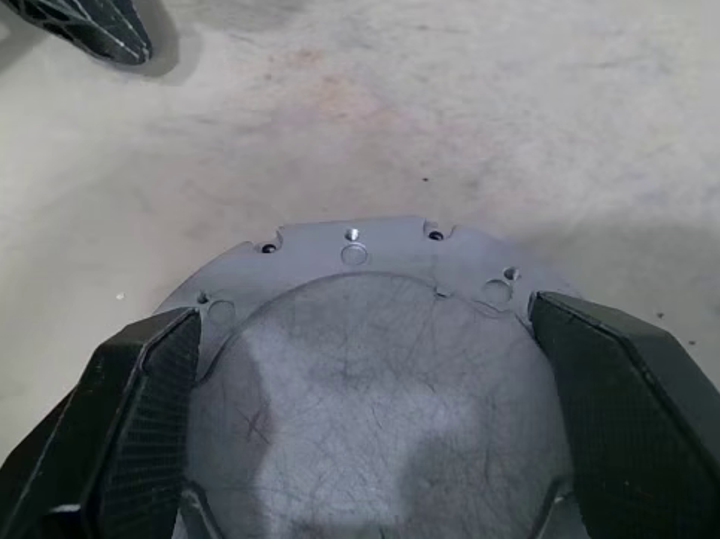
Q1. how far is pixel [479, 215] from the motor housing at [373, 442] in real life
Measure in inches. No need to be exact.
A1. Roughly 3 inches in a straight line.

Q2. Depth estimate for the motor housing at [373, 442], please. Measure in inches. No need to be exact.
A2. The depth is 4 inches.

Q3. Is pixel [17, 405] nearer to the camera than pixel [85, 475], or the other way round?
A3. It looks like pixel [85, 475] is nearer.

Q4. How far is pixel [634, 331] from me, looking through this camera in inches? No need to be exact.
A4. Pixel [634, 331] sits about 3 inches away.

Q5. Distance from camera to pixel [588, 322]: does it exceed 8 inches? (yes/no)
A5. No.

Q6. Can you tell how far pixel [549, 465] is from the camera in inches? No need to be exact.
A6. Its depth is about 4 inches.

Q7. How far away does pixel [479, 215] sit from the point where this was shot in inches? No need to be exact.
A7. Roughly 6 inches from the viewpoint.

